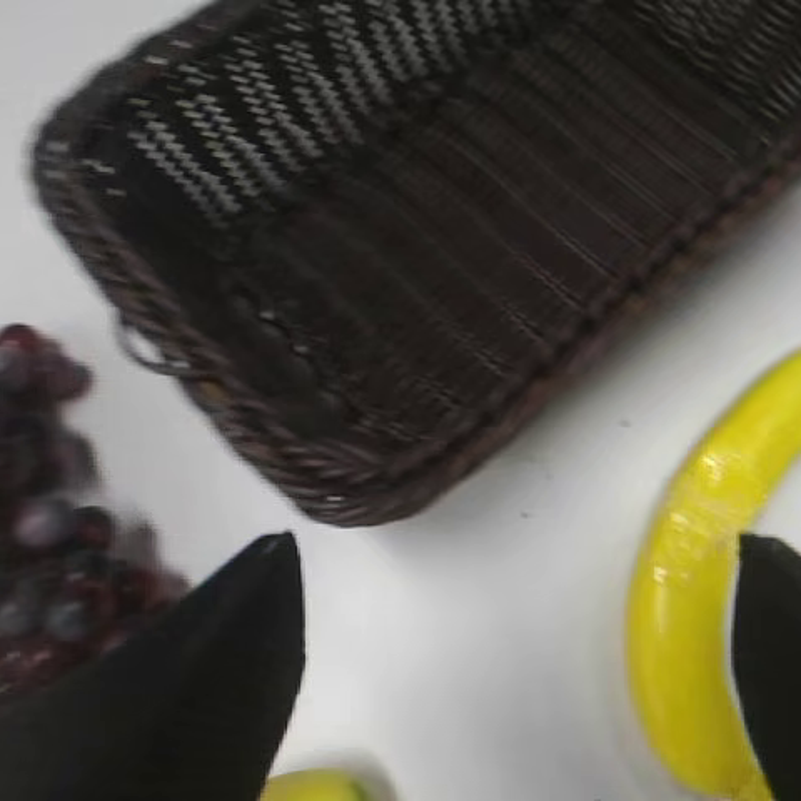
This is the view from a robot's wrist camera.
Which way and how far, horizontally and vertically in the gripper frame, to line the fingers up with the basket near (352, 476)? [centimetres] 4.8cm to the left, 4.0cm down
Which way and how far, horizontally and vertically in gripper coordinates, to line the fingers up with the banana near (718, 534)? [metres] 0.078m to the right, 0.092m down
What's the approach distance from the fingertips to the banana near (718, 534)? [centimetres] roughly 16.9cm
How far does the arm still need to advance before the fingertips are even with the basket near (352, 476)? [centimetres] roughly 11.5cm
